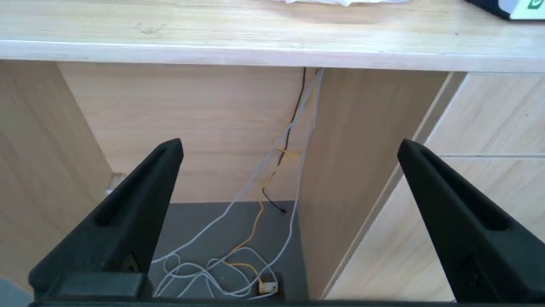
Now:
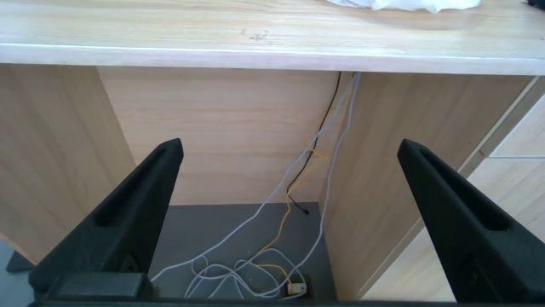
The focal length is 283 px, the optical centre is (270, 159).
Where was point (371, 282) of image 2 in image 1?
[334, 280]
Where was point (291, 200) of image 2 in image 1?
[267, 199]
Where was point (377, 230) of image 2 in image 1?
[337, 229]
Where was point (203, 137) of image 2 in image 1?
[172, 135]
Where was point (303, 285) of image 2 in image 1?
[275, 284]
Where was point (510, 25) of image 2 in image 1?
[432, 20]
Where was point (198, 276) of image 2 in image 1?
[170, 275]
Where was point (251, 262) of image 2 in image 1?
[224, 260]
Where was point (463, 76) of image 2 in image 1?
[398, 72]
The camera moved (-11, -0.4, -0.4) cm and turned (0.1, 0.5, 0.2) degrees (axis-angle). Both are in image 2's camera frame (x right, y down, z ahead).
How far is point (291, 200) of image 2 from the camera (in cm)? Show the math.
Same point in image 1: (267, 199)
Lens distortion: small
Without the rotation = (267, 199) rotated by (-0.1, -0.5, -0.2) degrees = (265, 200)
Shift in x = 265 - 291 = -26 px
Pixels from centre = 265 - 270 = -5 px
Depth = (focal length × move right - pixels from centre × move ahead) / shift = (283 × (-11) - (-5) × (-0.4)) / (-26) = (-3113 - 2) / (-26) = -3115 / (-26) = 119.8 cm
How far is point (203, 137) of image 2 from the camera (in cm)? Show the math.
Same point in image 1: (172, 135)
Lens distortion: small
Without the rotation = (172, 135) rotated by (-0.1, -0.5, -0.2) degrees = (169, 136)
Shift in x = 169 - 203 = -34 px
Pixels from centre = 169 - 270 = -101 px
Depth = (focal length × move right - pixels from centre × move ahead) / shift = (283 × (-11) - (-101) × (-0.4)) / (-34) = (-3113 - 40.4) / (-34) = -3153.4 / (-34) = 92.7 cm
